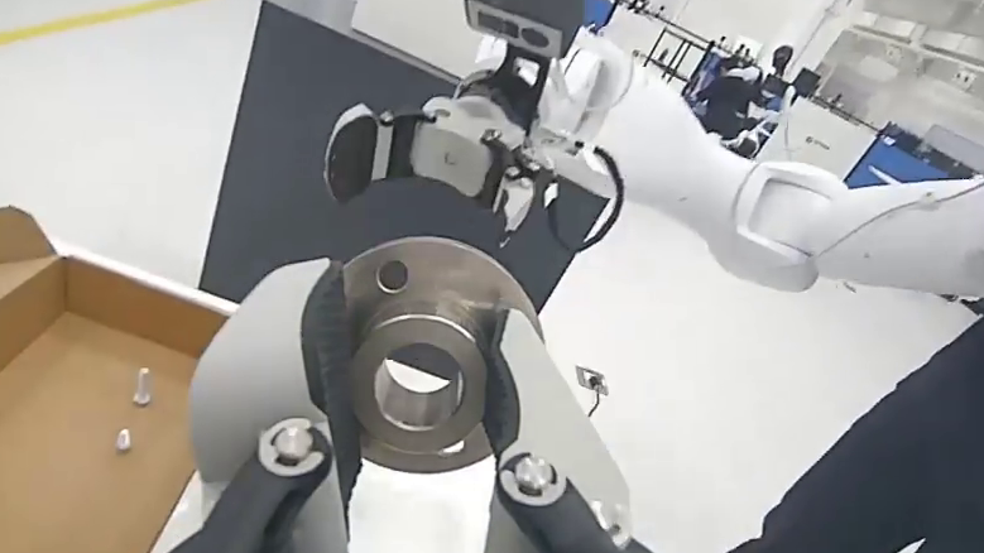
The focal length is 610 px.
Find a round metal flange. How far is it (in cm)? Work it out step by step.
Position in the image: (425, 303)
Opposite edges: (437, 237), (453, 470)
Size in pixels = sqrt((453 - 437)^2 + (470 - 237)^2) = 234 px
Real size: about 5.3 cm
Distance = focal length * real size / size in pixels = 610 * 5.3 / 234 = 13.8 cm
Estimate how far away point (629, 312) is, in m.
2.910
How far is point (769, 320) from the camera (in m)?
3.632
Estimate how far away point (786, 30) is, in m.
6.387
